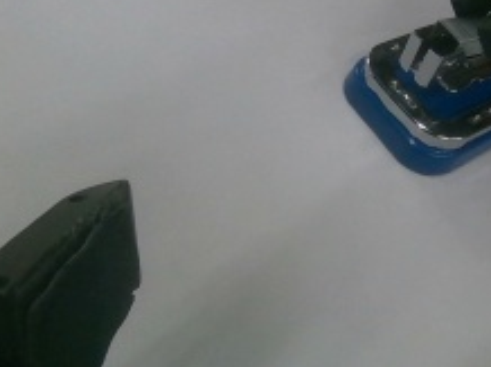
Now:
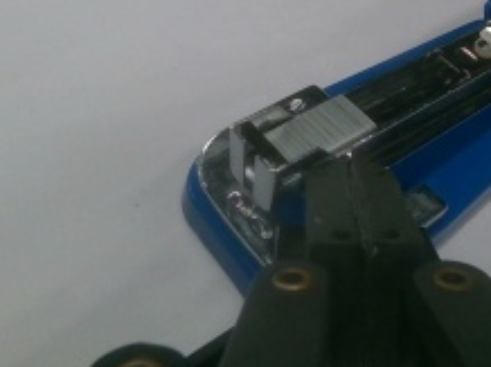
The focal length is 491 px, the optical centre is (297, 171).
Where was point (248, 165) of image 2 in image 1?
[420, 55]
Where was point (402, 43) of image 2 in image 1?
hidden
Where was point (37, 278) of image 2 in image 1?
[257, 120]
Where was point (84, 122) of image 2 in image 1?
[271, 32]
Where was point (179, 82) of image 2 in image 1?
[331, 14]
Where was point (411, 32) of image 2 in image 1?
out of view
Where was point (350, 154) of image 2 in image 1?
[472, 62]
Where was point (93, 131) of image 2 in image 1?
[278, 39]
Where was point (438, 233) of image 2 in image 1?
out of view
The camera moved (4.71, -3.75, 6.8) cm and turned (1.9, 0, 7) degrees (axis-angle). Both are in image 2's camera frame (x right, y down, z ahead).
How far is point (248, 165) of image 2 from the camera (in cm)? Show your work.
Match in image 1: (420, 55)
Lens distortion: small
Without the rotation = (420, 55) rotated by (-1.9, 0, -7) degrees = (405, 58)
Shift in x = 405 − 248 = 157 px
Pixels from centre = 405 − 297 = 108 px
Depth = (focal length × move right − pixels from centre × move ahead) / shift = (491 × 4.71 − 108 × 6.8) / 157 = (2312.61 − 734.4) / 157 = 1578.21 / 157 = 10.1 cm
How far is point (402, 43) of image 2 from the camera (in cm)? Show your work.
Match in image 1: hidden, so can't triangulate
Estimated depth ≈ 18.6 cm
